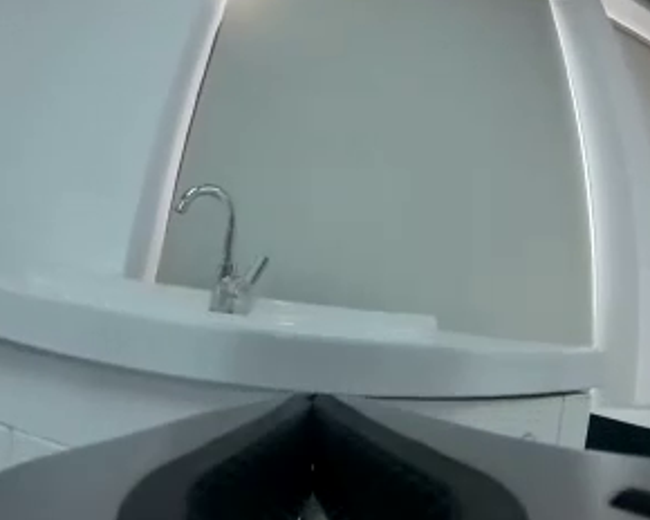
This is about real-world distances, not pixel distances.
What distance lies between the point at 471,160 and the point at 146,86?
103.6 centimetres

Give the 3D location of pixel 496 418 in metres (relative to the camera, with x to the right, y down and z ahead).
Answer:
(0.176, 0.164, 0.314)

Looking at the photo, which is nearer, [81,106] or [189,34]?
[81,106]

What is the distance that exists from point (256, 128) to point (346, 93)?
0.327m

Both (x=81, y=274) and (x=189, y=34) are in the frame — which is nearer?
(x=81, y=274)

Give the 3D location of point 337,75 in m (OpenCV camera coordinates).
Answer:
(0.046, -0.627, 1.045)

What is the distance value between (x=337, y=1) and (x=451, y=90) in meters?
0.564

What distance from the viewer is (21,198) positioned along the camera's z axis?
67.0 cm

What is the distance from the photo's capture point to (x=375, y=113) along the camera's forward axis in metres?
1.046

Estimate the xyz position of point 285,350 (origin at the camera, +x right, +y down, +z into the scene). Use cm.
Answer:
(-3.2, 7.6, 27.5)

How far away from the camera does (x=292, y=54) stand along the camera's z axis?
3.388 ft

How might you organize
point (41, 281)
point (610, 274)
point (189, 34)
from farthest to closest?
1. point (610, 274)
2. point (189, 34)
3. point (41, 281)

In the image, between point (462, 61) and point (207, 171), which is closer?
point (207, 171)

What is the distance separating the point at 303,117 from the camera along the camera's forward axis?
1.008 metres

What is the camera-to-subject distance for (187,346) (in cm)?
26.0

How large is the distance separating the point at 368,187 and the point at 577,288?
2.827ft

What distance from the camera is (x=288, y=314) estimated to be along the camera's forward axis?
0.725m

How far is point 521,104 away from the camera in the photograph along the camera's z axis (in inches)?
45.36

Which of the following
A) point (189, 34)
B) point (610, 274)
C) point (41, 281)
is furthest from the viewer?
point (610, 274)

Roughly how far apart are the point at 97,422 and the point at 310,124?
0.963 meters

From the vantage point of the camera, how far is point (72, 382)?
25.7 centimetres

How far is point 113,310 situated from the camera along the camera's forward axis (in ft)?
0.821

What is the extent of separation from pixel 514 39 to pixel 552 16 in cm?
41.6
